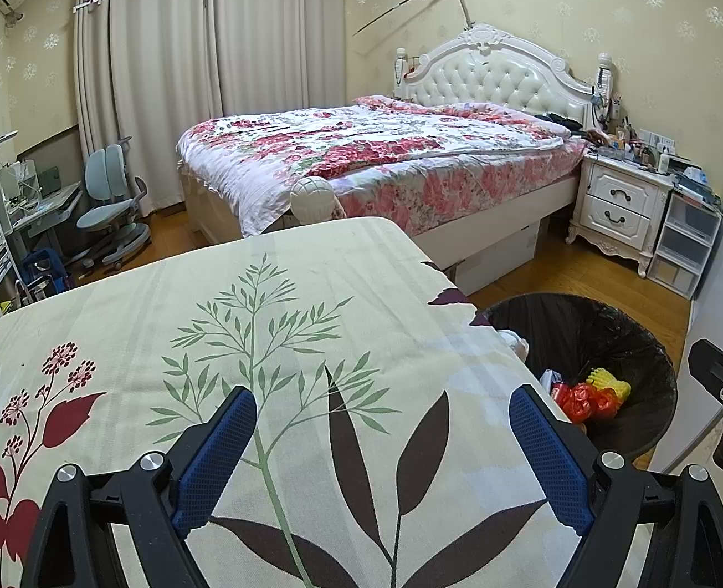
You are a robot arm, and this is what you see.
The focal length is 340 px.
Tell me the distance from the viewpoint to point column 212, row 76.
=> Looks like 2.19 meters.
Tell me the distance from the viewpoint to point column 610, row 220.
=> Looks like 1.44 meters.
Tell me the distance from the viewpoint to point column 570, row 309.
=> Looks like 0.41 meters.
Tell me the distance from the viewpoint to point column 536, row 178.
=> Looks like 1.22 meters.
